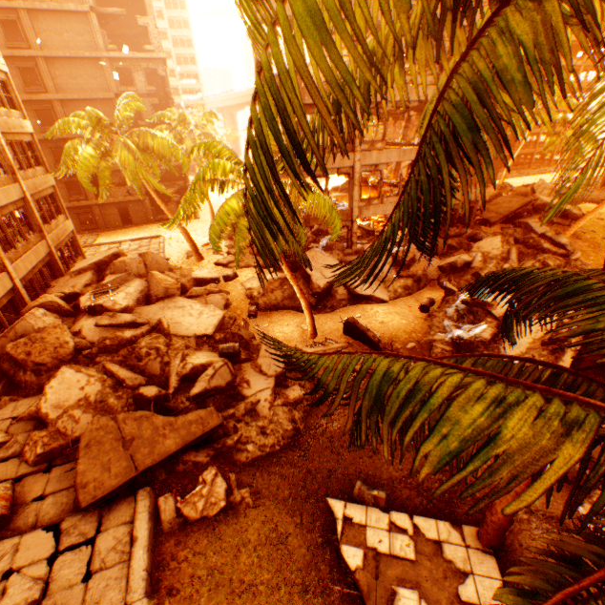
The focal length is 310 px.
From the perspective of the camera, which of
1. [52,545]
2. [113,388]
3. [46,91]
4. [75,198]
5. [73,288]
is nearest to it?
[52,545]

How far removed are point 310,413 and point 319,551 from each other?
4279 mm

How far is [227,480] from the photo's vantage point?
867cm

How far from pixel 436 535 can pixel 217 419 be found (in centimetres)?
649

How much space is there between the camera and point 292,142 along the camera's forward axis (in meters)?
2.07

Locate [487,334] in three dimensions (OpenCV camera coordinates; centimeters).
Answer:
(748, 129, 1238)

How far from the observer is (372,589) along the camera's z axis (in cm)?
630

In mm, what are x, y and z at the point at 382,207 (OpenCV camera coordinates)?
(4946, -5910, 18984)

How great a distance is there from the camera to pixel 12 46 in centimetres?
2570

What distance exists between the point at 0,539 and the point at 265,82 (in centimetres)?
1143

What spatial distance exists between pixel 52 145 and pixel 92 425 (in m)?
33.2

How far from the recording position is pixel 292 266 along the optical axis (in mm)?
18733

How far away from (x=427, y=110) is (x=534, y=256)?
15.9m

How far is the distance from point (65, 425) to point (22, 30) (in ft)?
115

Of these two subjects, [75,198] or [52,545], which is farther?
[75,198]

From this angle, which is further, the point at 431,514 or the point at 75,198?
the point at 75,198

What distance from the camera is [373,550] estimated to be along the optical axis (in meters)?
7.02

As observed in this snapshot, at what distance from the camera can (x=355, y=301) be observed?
16.4m

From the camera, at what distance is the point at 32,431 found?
9842mm

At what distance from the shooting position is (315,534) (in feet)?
25.3

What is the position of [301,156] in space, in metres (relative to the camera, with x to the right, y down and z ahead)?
(-0.01, -1.00, 2.10)

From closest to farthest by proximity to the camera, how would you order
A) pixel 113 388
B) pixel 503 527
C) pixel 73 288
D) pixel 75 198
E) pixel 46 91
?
pixel 503 527, pixel 113 388, pixel 73 288, pixel 46 91, pixel 75 198

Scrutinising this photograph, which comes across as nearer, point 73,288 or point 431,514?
point 431,514
